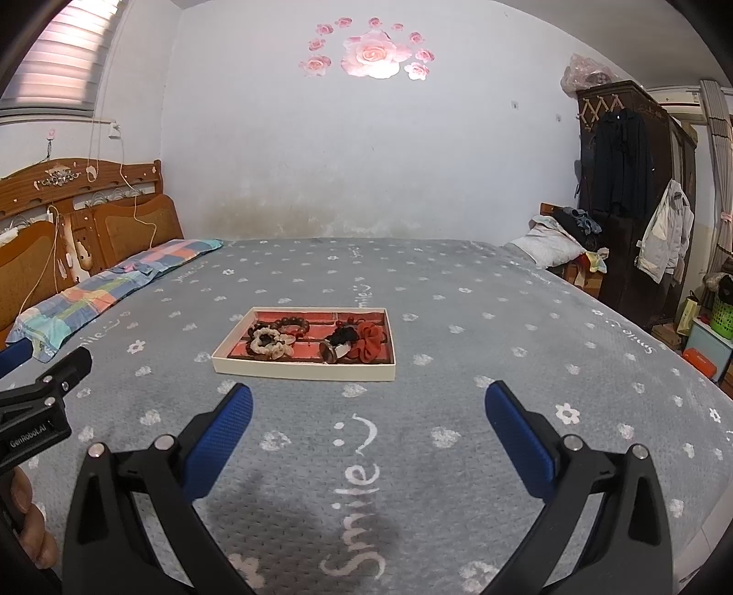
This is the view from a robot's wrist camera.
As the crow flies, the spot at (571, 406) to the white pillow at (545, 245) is 1472 mm.
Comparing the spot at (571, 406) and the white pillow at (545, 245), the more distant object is the white pillow at (545, 245).
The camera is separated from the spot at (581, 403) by 359 mm.
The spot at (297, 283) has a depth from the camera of 944 mm.
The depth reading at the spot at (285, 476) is 273 mm.
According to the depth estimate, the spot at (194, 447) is 67 mm from the camera.
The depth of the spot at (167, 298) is 785 mm.
